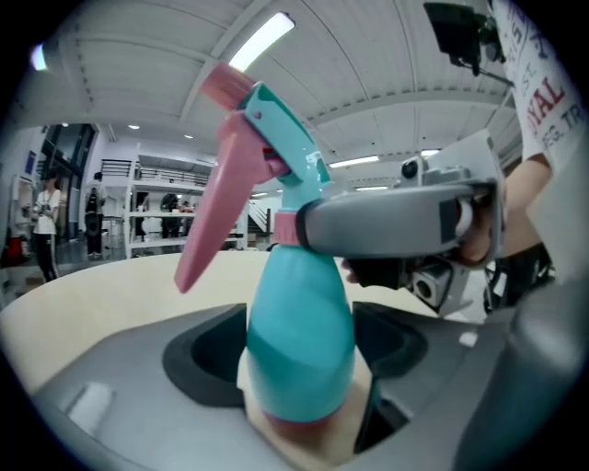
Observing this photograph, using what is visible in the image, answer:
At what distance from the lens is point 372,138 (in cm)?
248.9

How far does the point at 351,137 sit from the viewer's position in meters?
2.587

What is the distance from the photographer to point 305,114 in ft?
6.651

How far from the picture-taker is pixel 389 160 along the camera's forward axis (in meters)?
3.052

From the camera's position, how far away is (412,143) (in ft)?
7.431

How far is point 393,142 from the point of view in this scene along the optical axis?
244.6 cm

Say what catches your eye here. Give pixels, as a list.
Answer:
- pink trigger (217, 217)
